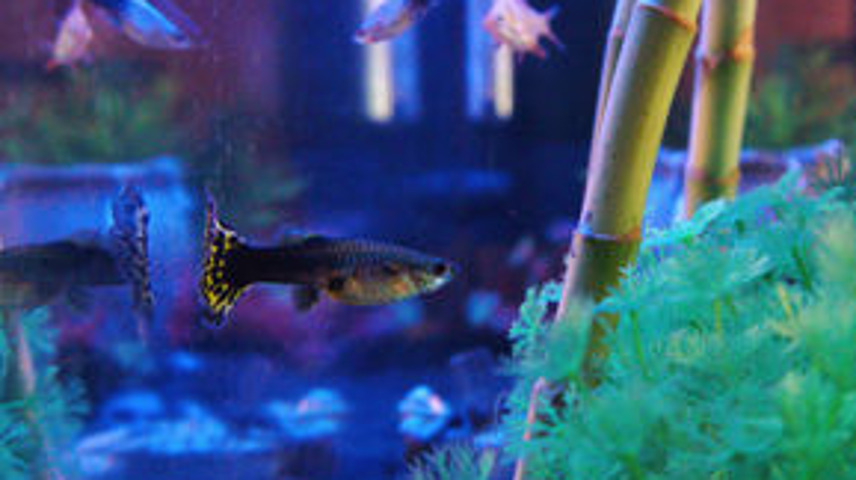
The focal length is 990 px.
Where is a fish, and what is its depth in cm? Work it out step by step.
Pixel: (312, 271)
Edge pixels: (202, 268), (454, 274)
Size in the image = sqrt((454 - 202)^2 + (274 - 268)^2) = 252 px
Actual size: about 3.9 cm
Distance = focal length * actual size / size in the image = 990 * 3.9 / 252 = 15.3 cm
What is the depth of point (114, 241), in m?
0.16
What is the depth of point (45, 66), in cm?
21.1
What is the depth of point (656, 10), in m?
0.14
